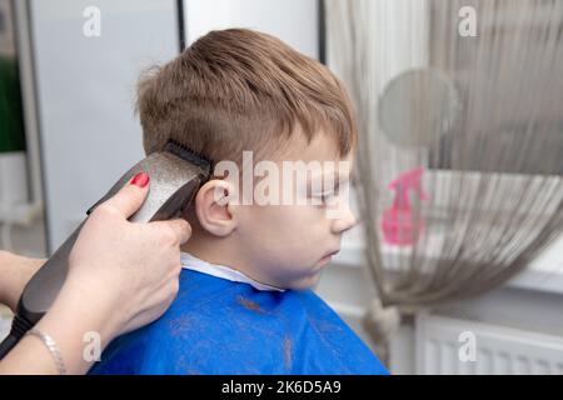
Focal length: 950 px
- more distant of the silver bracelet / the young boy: The young boy
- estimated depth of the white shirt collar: 86.0 cm
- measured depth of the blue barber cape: 81.1 cm
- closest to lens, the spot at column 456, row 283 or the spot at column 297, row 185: The spot at column 297, row 185
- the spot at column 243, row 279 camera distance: 86.7 cm
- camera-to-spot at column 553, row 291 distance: 118.4 cm
